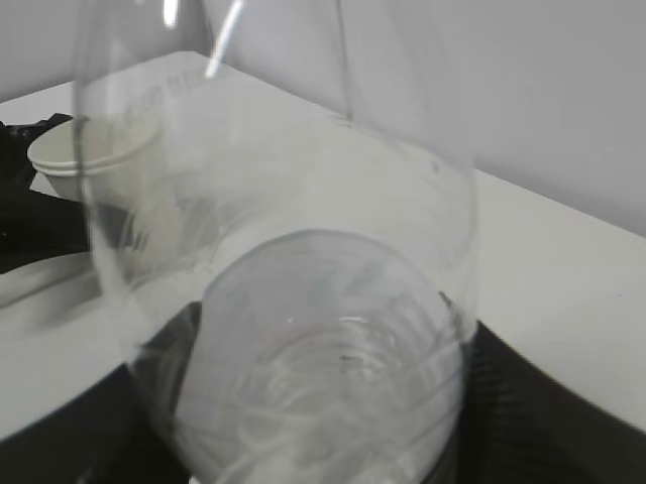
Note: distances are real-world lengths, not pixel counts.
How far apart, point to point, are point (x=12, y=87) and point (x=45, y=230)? 0.517m
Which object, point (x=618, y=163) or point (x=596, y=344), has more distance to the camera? point (x=618, y=163)
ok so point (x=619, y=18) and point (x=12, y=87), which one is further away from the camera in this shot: point (x=12, y=87)
